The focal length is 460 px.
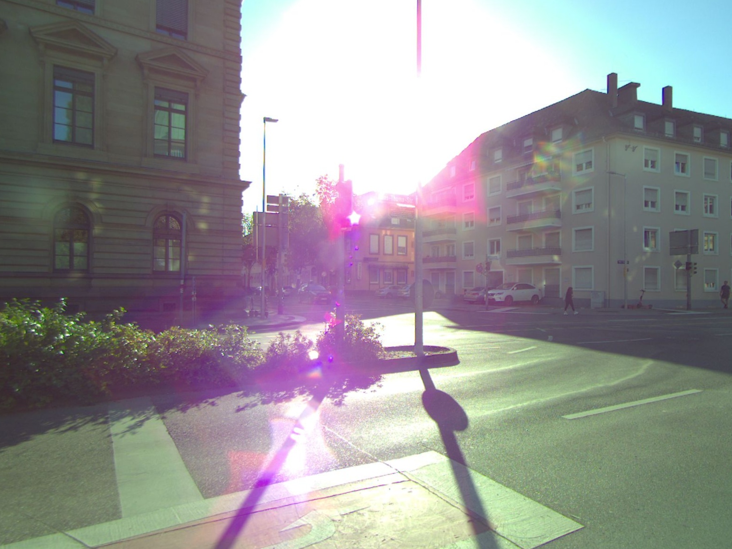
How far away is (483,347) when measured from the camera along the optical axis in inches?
416

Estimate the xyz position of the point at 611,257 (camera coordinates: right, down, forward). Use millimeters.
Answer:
(16400, -1102, 31786)

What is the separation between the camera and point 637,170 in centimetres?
3285

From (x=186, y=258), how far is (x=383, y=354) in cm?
1335

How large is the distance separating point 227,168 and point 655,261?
97.6ft

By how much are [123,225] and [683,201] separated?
36.9 metres

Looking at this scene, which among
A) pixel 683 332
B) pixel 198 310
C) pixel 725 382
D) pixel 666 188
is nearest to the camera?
pixel 725 382

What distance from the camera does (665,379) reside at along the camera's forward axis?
714 centimetres

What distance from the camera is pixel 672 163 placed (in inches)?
1355

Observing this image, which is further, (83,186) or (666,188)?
(666,188)

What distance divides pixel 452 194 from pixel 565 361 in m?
38.9

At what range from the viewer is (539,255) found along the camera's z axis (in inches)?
1394

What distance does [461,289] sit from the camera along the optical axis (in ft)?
123

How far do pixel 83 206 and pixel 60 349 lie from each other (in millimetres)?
13701

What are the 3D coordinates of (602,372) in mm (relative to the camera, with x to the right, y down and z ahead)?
(3843, 1533, 7711)

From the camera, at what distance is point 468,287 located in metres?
36.8

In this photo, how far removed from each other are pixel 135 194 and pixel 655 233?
3336 centimetres

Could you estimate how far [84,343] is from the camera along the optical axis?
5842 mm

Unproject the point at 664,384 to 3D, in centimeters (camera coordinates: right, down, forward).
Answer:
(429, 152, 685)

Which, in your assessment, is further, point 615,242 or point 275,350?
point 615,242

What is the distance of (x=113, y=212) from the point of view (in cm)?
1741

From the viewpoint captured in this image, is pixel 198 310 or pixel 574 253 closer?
pixel 198 310

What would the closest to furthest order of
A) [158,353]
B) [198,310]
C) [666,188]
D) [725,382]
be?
1. [158,353]
2. [725,382]
3. [198,310]
4. [666,188]
